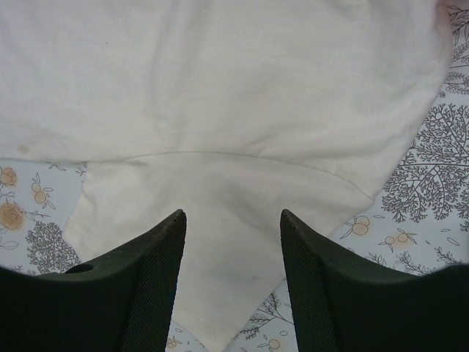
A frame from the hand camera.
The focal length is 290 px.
Input: What is the depth value of the cloth at (229,111)?
(A) 103 millimeters (B) 1008 millimeters (C) 220 millimeters (D) 471 millimeters
Output: (C) 220 millimeters
